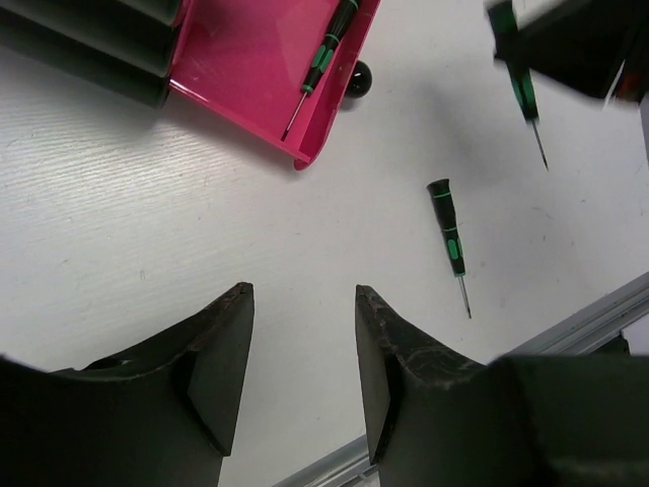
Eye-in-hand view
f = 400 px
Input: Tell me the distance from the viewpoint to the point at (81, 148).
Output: roughly 26.9 cm
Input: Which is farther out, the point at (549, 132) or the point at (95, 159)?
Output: the point at (549, 132)
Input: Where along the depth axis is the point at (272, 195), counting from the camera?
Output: roughly 32.5 cm
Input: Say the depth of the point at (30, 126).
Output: roughly 25.7 cm
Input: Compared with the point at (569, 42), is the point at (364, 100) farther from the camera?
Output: yes
